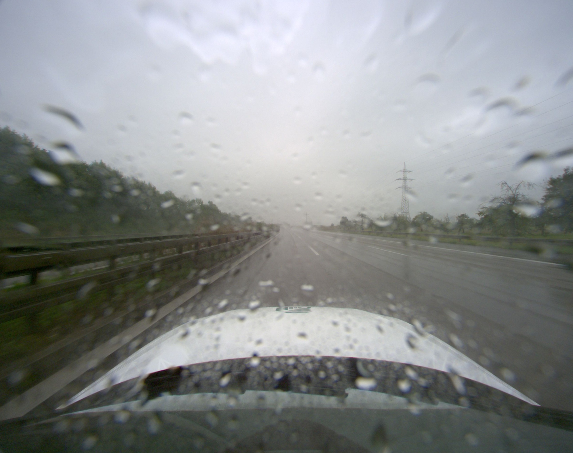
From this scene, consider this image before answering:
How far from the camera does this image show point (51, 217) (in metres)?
25.0

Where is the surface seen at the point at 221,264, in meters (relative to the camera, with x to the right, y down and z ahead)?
(-2.72, 1.53, 8.41)

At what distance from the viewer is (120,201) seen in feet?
129

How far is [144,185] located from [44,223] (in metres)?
23.6

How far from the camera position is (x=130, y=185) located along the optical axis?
130 ft

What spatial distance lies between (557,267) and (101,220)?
44.6 m

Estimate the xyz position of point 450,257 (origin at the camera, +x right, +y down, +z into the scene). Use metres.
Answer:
(7.41, 1.46, 9.93)

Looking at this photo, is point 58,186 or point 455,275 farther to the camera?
point 58,186

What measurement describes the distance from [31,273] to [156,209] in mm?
51428

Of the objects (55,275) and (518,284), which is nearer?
(518,284)

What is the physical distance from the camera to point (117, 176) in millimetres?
37335

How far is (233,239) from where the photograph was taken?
45.0ft

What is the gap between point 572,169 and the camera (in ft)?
70.8

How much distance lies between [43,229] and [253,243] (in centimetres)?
2535

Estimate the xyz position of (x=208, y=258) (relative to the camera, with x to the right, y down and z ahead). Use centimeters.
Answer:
(-355, 141, 932)

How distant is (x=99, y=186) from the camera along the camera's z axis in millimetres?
32908

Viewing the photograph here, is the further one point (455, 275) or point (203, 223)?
point (203, 223)

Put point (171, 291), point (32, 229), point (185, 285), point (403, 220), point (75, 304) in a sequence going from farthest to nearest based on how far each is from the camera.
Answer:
point (403, 220) > point (32, 229) > point (185, 285) > point (171, 291) > point (75, 304)

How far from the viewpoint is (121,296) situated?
393 cm

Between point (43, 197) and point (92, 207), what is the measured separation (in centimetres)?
751

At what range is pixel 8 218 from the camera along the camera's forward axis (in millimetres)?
21711

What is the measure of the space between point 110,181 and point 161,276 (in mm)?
40439

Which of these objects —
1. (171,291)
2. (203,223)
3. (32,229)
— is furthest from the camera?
(32,229)
